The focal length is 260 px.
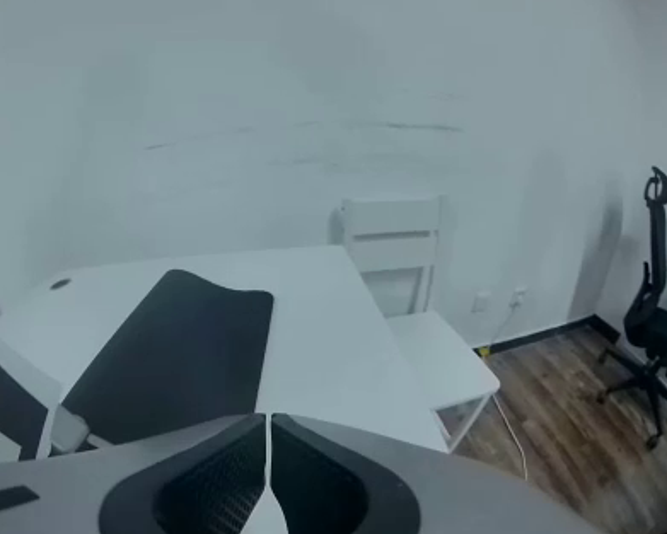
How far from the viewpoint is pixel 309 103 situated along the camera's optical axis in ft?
2.220

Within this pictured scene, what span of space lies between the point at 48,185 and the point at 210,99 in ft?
2.041

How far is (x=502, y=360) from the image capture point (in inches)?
50.79

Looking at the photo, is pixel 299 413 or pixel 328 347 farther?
pixel 328 347

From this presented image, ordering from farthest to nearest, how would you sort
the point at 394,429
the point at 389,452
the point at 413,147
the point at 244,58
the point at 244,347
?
the point at 413,147
the point at 244,58
the point at 244,347
the point at 394,429
the point at 389,452

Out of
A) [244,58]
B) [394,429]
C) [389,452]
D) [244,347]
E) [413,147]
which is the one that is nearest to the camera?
[389,452]

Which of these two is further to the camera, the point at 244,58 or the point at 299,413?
the point at 244,58

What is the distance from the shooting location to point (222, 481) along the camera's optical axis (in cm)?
6.2

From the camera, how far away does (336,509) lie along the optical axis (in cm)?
6.2

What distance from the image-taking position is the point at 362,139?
75.3 centimetres

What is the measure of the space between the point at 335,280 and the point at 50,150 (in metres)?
0.970

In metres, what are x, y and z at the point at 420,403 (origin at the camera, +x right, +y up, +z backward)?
(0.094, -0.137, -0.246)

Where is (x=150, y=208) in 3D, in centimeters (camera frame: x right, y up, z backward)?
(-55.0, 19.2, -65.9)

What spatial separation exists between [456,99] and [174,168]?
0.912 metres

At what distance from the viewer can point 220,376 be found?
260 mm

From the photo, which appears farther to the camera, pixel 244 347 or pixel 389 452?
pixel 244 347

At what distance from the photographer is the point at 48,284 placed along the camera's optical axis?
44.7cm

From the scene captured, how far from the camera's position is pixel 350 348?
32.1 cm

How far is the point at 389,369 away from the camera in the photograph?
0.951 ft

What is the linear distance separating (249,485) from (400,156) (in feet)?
2.882

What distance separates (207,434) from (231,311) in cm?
32.8

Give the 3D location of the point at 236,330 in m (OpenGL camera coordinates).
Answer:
(-0.136, -0.090, -0.338)

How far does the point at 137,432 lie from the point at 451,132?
105.7cm
